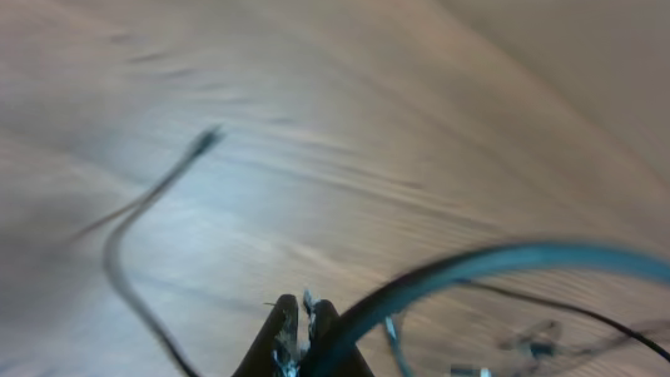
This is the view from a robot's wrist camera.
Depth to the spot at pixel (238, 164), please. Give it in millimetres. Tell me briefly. The camera sees the spot at pixel (238, 164) at a depth of 401 mm.
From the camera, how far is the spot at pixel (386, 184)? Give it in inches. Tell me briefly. Seen from the camera, the spot at pixel (386, 184) lies at a depth of 19.5 in.
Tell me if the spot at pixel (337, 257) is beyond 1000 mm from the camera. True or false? False.
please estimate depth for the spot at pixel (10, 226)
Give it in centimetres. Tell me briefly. From where the picture was taken, the spot at pixel (10, 226) is about 30.5 cm away.
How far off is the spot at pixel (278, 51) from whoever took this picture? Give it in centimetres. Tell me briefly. The camera is separated from the spot at pixel (278, 51) by 42.8 cm.
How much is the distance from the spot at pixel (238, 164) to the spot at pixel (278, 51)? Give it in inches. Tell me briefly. The spot at pixel (238, 164) and the spot at pixel (278, 51) are 5.1 in apart.
